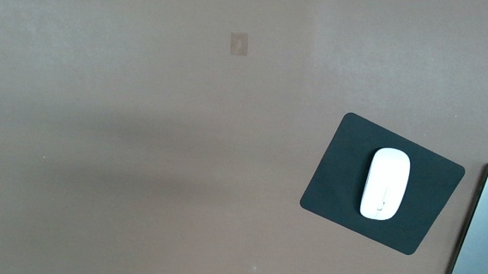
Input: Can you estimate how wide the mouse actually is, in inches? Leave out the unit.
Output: 2
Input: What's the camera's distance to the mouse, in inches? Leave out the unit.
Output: 19
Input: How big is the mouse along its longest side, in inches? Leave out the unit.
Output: 4
